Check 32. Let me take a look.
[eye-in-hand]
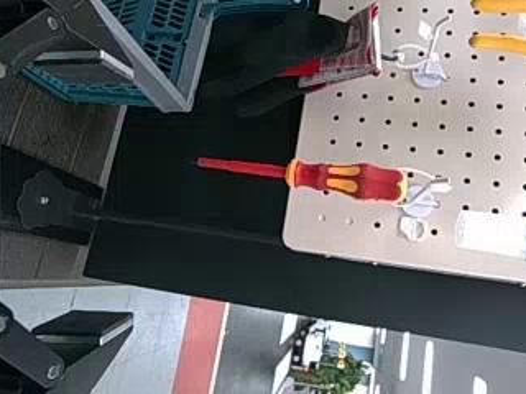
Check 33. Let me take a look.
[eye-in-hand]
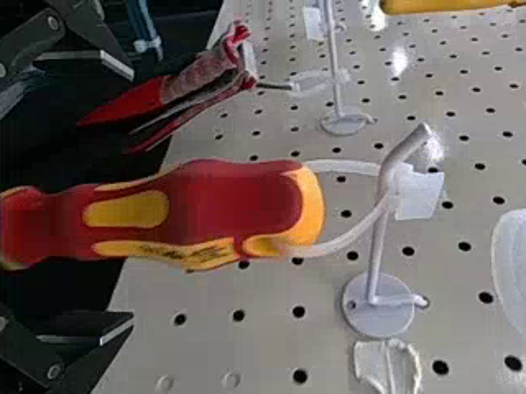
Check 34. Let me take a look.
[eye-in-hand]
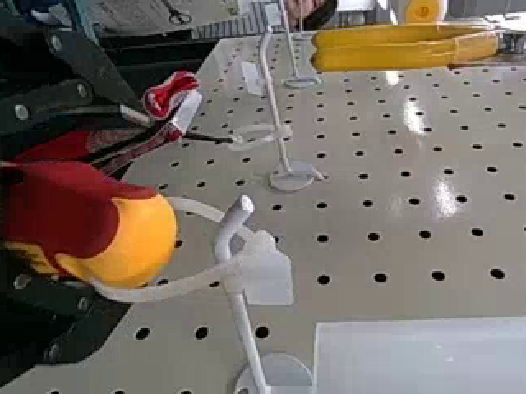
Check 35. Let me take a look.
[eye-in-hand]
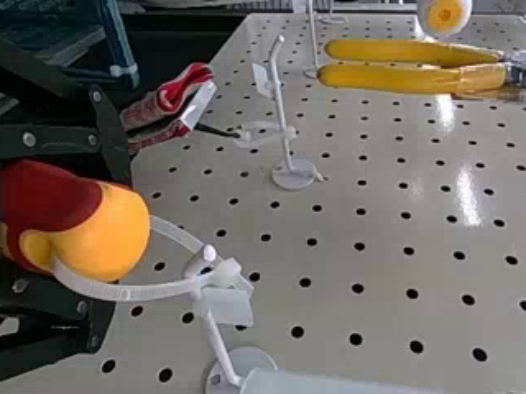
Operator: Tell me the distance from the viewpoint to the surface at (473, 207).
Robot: 22.2 centimeters
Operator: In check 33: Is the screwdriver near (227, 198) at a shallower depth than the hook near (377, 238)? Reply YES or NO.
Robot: YES
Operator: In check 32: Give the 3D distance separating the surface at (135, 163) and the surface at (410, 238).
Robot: 36.2 centimeters
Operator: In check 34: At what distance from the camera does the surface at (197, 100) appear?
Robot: 24.8 centimeters
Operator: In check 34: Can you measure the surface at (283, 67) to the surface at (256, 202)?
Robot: 25.2 centimeters
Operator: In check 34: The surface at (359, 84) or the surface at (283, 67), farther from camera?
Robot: the surface at (283, 67)
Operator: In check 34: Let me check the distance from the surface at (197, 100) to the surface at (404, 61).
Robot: 13.8 centimeters
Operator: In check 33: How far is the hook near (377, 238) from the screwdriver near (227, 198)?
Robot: 5.9 centimeters
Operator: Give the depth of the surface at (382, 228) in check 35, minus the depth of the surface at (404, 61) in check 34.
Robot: 4.7 centimeters
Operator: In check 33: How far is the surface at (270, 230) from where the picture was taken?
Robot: 9.3 centimeters
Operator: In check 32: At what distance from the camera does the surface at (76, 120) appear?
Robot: 45.2 centimeters
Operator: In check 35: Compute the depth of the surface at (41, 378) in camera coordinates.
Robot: 17.6 centimeters
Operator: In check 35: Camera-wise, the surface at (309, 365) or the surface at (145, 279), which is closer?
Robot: the surface at (309, 365)
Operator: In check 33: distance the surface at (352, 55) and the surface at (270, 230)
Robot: 29.5 centimeters
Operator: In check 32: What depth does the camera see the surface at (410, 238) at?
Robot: 35.1 centimeters
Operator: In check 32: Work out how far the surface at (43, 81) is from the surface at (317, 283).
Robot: 36.2 centimeters
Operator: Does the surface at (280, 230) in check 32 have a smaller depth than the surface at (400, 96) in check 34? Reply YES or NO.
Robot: NO
